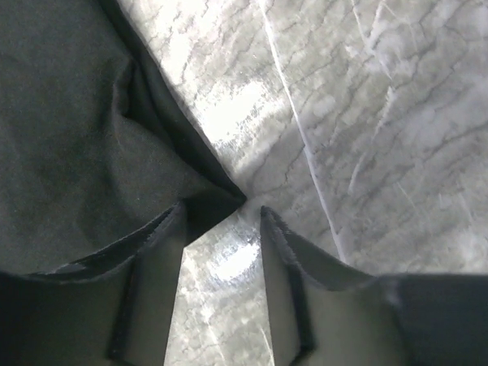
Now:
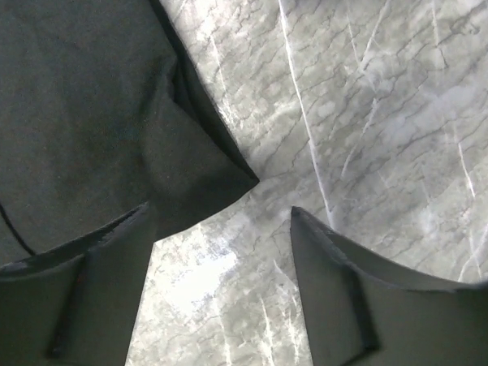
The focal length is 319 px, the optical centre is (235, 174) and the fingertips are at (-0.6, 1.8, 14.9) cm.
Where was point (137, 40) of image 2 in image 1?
[79, 43]
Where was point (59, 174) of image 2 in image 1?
[15, 208]
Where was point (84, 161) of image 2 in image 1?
[40, 191]
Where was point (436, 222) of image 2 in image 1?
[482, 247]
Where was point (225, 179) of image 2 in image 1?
[203, 199]
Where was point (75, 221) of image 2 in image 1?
[38, 257]
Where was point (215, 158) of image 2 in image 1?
[187, 176]
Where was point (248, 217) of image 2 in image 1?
[239, 239]
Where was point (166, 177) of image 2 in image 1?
[137, 199]
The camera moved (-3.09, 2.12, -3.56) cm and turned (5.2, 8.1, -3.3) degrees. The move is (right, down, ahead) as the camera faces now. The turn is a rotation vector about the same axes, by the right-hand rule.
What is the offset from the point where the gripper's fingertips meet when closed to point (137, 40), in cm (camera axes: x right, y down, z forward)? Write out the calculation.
Match in image 1: (79, 43)
Lens distortion: small
With the camera's turn undone = (79, 43) rotated by (-5.2, -8.1, 3.3) degrees = (33, 56)
Parallax in x = 33 - 137 = -104 px
Pixels from centre = 33 - 235 = -202 px
Depth = (focal length · move right - pixels from centre · move ahead) / parallax = (319 · (-3.09) - (-202) · (-3.56)) / (-104) = (-985.71 - 719.12) / (-104) = -1704.83 / (-104) = 16.4 cm
Right of the camera = (x - centre x) · depth / focal length = (137 - 235) · 16.4 / 319 = -5.0 cm
Down from the camera = (y - centre y) · depth / focal length = (40 - 174) · 16.4 / 319 = -6.9 cm
Offset = (right, down, depth) - fingertips = (-5.0, -6.9, 16.4) - (-0.6, 1.8, 14.9) = (-4.4, -8.7, 1.5) cm
Would the fingertips close on that exact spot? no
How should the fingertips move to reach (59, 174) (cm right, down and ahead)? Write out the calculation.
Match in image 1: (15, 208)
Lens distortion: small
With the camera's turn undone = (15, 208) rotated by (-5.2, -8.1, 3.3) degrees = (-66, 228)
Parallax in x = -66 - 59 = -125 px
Pixels from centre = -66 - 235 = -301 px
Depth = (focal length · move right - pixels from centre · move ahead) / parallax = (319 · (-3.09) - (-301) · (-3.56)) / (-125) = (-985.71 - 1071.56) / (-125) = -2057.27 / (-125) = 16.5 cm
Right of the camera = (x - centre x) · depth / focal length = (59 - 235) · 16.5 / 319 = -9.1 cm
Down from the camera = (y - centre y) · depth / focal length = (174 - 174) · 16.5 / 319 = 0.0 cm
Offset = (right, down, depth) - fingertips = (-9.1, 0.0, 16.5) - (-0.6, 1.8, 14.9) = (-8.5, -1.8, 1.6) cm
Would the fingertips close on that exact spot? no
